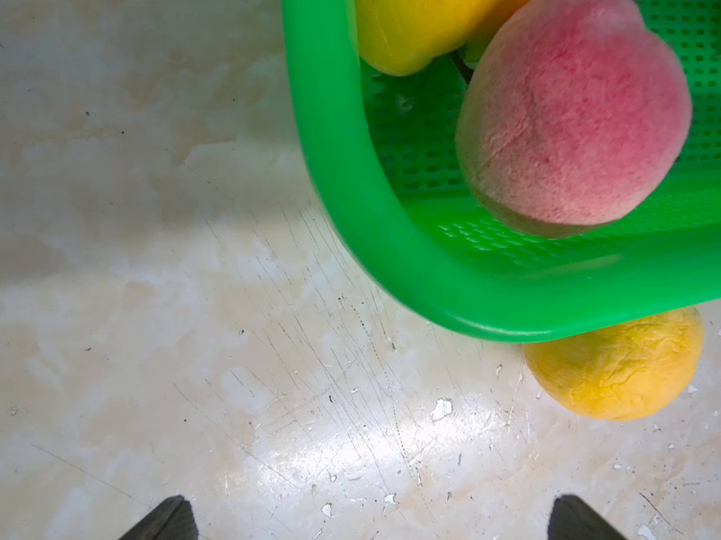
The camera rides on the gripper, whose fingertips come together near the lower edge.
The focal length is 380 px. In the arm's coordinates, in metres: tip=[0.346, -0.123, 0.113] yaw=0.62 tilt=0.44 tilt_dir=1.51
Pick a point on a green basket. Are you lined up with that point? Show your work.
Green basket: pixel (467, 271)
Going straight down, the gripper lands at: (308, 389)
Gap right in the picture ≈ 0.030 m
Gap up in the picture ≈ 0.058 m
Picture right, in the arm's axes = (cos(yaw), sin(yaw)) = (cos(0.62), sin(0.62)) = (0.814, 0.581)
Picture up, in the arm's axes = (-sin(yaw), cos(yaw)) = (-0.581, 0.814)
Move = gap right × picture right + gap up × picture up = 0.030 × (0.814, 0.581) + 0.058 × (-0.581, 0.814) = (-0.009, 0.065) m
Target = tip + move = (0.346, -0.123) + (-0.009, 0.065) = (0.337, -0.058) m
Distance to move = √((-0.009)² + 0.065²) = 0.066 m
Lined up (within 0.02 m)? 0.066 ≥ 0.02, so no
